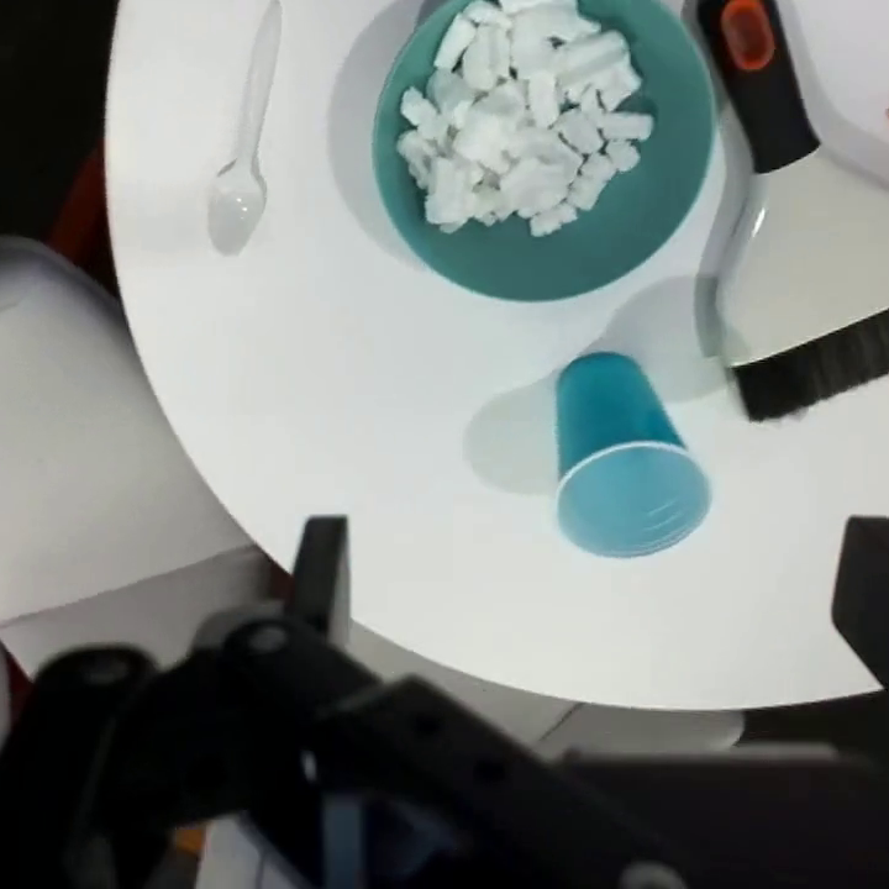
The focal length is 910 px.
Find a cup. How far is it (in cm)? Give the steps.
Position in the image: (636, 485)
Edge pixels: (559, 378), (662, 550)
Span in pixels = sqrt((662 - 559)^2 + (550 - 378)^2) = 200 px
True span ≈ 13.2 cm
Depth = focal length * true span / span in pixels = 910 * 13.2 / 200 = 60.1 cm
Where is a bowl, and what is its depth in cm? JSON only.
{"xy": [515, 267], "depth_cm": 52.3}
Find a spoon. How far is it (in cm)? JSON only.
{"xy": [241, 183], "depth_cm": 53.4}
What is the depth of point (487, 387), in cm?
63.1
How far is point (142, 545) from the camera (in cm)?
111.7
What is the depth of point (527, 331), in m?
0.60
